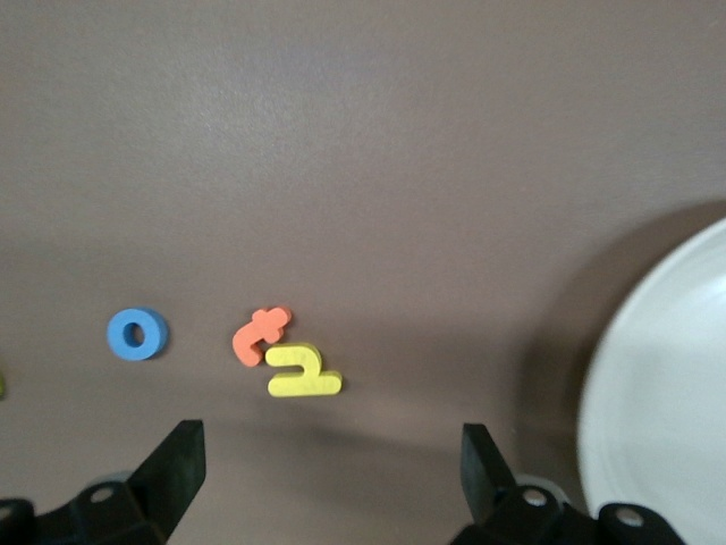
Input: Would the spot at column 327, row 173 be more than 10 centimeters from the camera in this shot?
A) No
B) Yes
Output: B
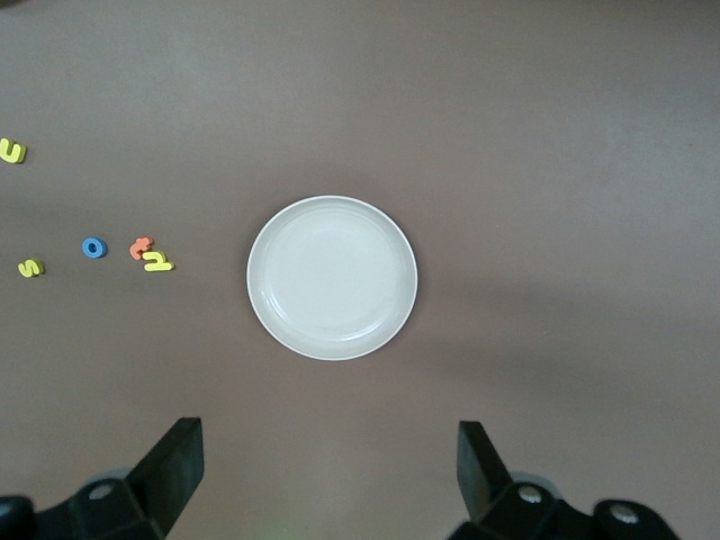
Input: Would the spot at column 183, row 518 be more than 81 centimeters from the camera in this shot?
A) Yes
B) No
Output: B
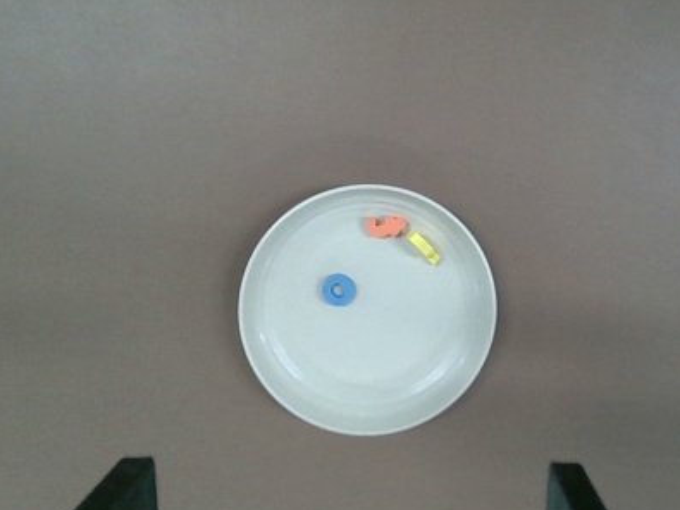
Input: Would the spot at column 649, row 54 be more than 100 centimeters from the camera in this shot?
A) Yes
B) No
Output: B
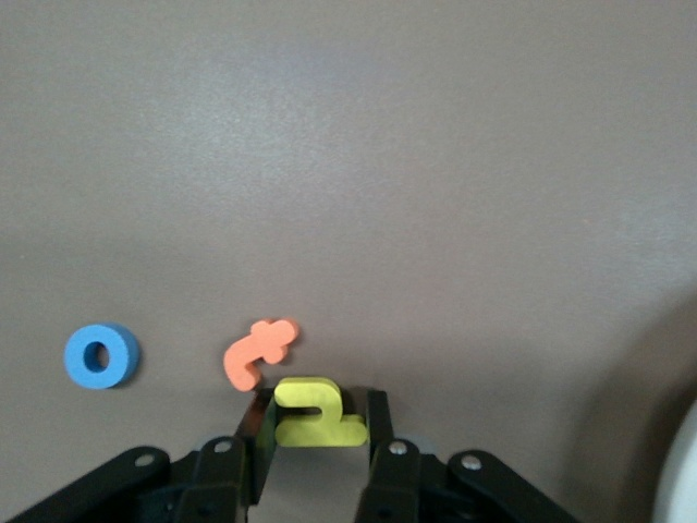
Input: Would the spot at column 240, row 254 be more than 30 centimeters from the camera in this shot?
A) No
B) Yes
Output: A
